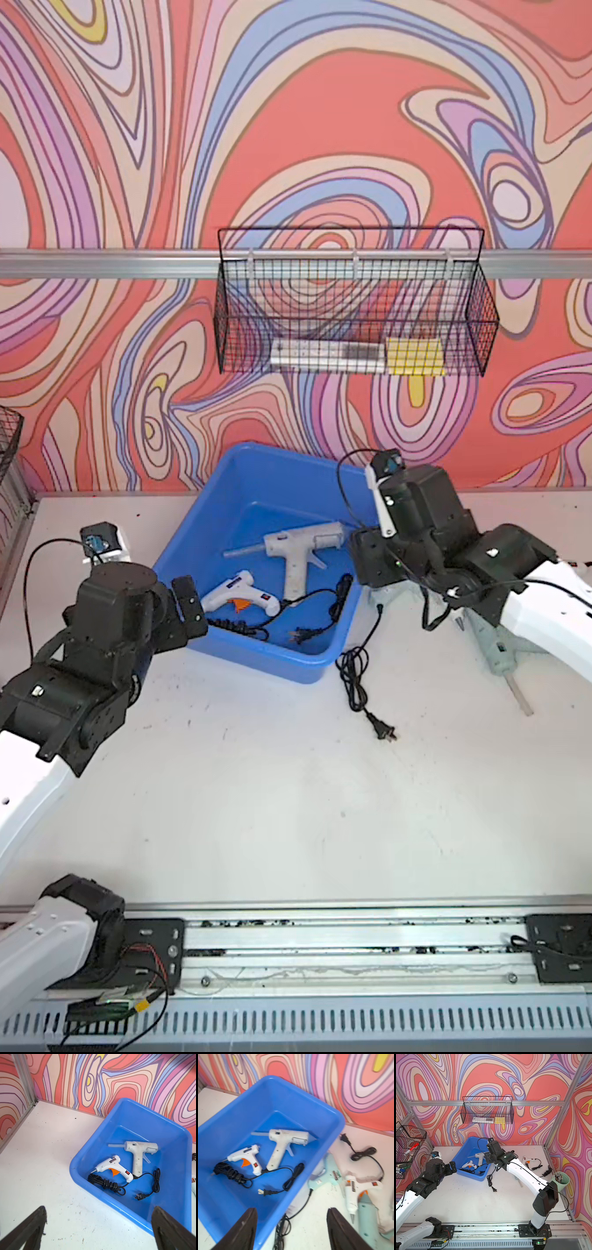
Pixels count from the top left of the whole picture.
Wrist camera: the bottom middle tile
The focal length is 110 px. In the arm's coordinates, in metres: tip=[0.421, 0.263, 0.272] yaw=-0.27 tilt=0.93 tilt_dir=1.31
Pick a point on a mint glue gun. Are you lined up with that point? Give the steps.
Mint glue gun: pixel (368, 1216)
Where the gripper would land if lowered straight down: (294, 1212)
Offset right in the picture ~ 0.194 m
Offset up in the picture ~ -0.005 m
Picture right, in the arm's axes = (cos(yaw), sin(yaw)) = (cos(-0.27), sin(-0.27)) = (0.964, -0.267)
Picture up, in the arm's axes = (-sin(yaw), cos(yaw)) = (0.267, 0.964)
Move = offset right * picture right + offset up * picture up = 0.194 * (0.964, -0.267) + (-0.005) * (0.267, 0.964) = (0.186, -0.057) m
New position = tip + move = (0.421, 0.263) + (0.186, -0.057) = (0.607, 0.206) m
Distance to move = sqrt(0.186**2 + (-0.057)**2) = 0.195 m
Lined up (within 0.02 m)? 0.195 >= 0.02, so no
